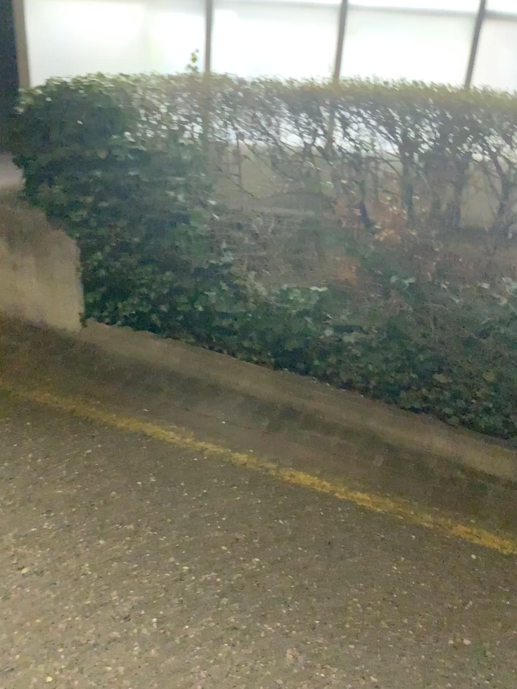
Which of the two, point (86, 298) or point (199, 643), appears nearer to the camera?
point (199, 643)

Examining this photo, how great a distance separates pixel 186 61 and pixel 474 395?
2426mm

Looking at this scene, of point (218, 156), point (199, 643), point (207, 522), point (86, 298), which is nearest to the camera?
point (199, 643)

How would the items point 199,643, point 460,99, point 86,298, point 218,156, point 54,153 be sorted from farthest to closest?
point 86,298 → point 54,153 → point 218,156 → point 460,99 → point 199,643

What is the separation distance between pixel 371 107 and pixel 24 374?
208 cm

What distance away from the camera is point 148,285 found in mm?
3109

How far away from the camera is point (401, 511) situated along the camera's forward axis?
2254 mm

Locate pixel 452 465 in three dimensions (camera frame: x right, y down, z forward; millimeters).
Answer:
(873, 576, 2562)

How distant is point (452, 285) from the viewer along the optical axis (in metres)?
2.64

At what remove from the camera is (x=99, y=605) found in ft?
5.58

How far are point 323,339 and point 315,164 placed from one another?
869 mm

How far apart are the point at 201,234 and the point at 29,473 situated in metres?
1.41

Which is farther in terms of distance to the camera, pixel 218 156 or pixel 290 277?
pixel 290 277

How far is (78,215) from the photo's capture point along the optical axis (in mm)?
3137

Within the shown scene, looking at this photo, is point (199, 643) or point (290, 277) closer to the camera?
point (199, 643)

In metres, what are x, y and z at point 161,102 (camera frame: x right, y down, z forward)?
(-0.44, -1.08, 2.64)

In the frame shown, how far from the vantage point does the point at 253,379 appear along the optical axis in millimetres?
3021

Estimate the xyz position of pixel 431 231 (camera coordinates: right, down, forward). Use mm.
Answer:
(775, -472, 2559)

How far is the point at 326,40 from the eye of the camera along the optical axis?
10.5 feet

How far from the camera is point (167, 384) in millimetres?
2971

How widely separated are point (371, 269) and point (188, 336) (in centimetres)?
110

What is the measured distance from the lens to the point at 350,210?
262 centimetres

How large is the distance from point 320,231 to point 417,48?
1393 mm
